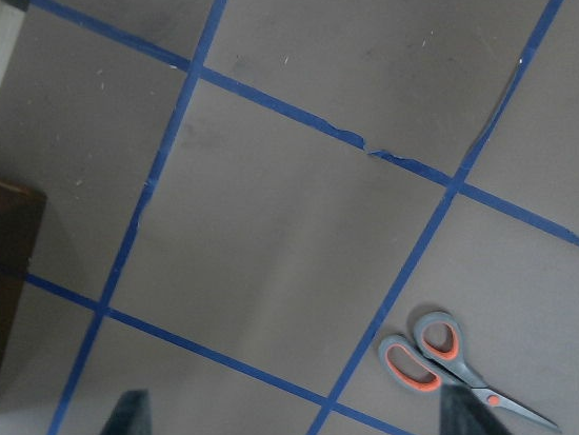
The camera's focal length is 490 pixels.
Horizontally, the scissors falls on this side of the gripper in the photo: right
In the image, the sideways direction toward the handle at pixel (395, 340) for the gripper is right.
